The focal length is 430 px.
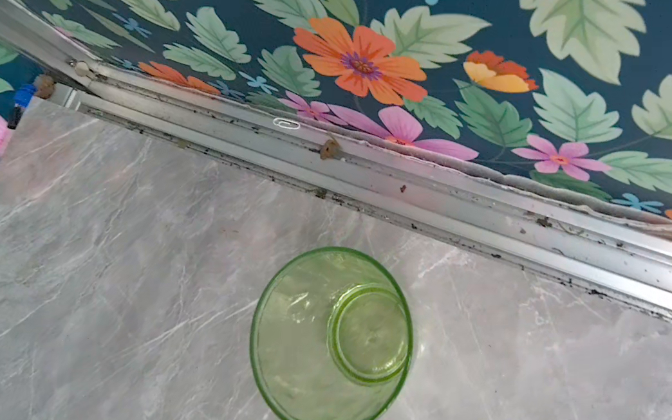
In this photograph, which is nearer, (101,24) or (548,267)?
(548,267)

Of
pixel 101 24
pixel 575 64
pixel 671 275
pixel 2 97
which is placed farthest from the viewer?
pixel 2 97

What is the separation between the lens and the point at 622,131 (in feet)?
0.72

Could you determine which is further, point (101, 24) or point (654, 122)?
point (101, 24)

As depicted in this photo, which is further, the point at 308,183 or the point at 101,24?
the point at 101,24

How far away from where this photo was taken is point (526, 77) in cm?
21.2

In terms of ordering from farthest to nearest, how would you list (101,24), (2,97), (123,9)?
(2,97) → (101,24) → (123,9)

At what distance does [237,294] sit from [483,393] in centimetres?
18.7

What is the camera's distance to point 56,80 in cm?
48.9

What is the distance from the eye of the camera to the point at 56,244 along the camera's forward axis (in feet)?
1.33

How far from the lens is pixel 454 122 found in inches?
11.59

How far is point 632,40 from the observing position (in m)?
0.16

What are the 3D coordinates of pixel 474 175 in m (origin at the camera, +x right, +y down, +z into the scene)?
(0.121, -0.028, 0.359)

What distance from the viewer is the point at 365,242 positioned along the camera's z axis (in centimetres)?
31.3

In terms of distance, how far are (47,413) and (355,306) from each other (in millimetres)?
257

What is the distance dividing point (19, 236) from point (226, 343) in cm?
22.7

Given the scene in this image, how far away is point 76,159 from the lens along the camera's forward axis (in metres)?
0.42

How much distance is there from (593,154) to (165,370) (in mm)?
332

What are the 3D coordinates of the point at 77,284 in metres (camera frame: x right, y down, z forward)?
(-0.208, 0.057, 0.388)

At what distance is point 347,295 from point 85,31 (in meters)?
0.35

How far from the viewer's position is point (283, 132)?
0.41 metres

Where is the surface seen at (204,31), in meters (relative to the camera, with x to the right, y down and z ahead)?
(-0.090, -0.119, 0.319)

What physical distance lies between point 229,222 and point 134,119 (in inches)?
6.37
